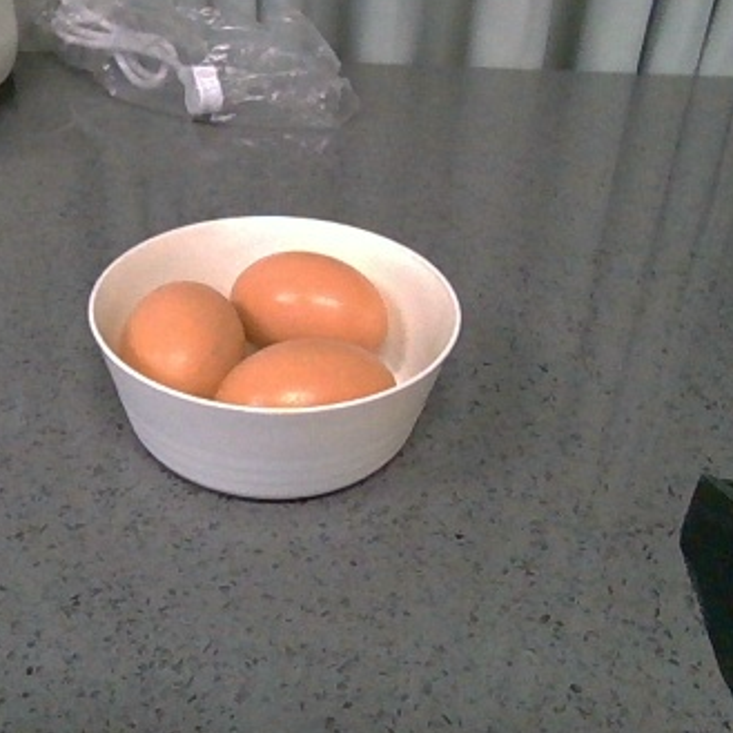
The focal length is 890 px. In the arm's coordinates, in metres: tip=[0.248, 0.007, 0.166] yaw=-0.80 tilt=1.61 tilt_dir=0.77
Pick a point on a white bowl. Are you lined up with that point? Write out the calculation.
White bowl: pixel (264, 453)
Going straight down, the gripper lands: below the image
Offset right in the image ≈ -0.003 m
Offset up in the image ≈ 0.123 m
Image right, in the arm's axes = (cos(yaw), sin(yaw)) = (cos(-0.80), sin(-0.80)) = (0.697, -0.717)
Image up, in the arm's axes = (-sin(yaw), cos(yaw)) = (0.717, 0.697)
Move = offset right × image right + offset up × image up = -0.003 × (0.697, -0.717) + 0.123 × (0.717, 0.697) = (0.086, 0.088) m
Target = tip + move = (0.248, 0.007) + (0.086, 0.088) = (0.334, 0.095) m
Length of the move = √(0.086² + 0.088²) = 0.123 m
Lined up (within 0.02 m)? 0.123 ≥ 0.02, so no
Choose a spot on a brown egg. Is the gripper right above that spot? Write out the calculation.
Brown egg: pixel (313, 370)
Going straight down, the gripper lands: below the image
Offset right in the image ≈ 0.012 m
Offset up in the image ≈ 0.140 m
Image right, in the arm's axes = (cos(yaw), sin(yaw)) = (cos(-0.80), sin(-0.80)) = (0.697, -0.717)
Image up, in the arm's axes = (-sin(yaw), cos(yaw)) = (0.717, 0.697)
Move = offset right × image right + offset up × image up = 0.012 × (0.697, -0.717) + 0.140 × (0.717, 0.697) = (0.109, 0.089) m
Target = tip + move = (0.248, 0.007) + (0.109, 0.089) = (0.357, 0.096) m
Length of the move = √(0.109² + 0.089²) = 0.141 m
Lined up (within 0.02 m)? 0.141 ≥ 0.02, so no
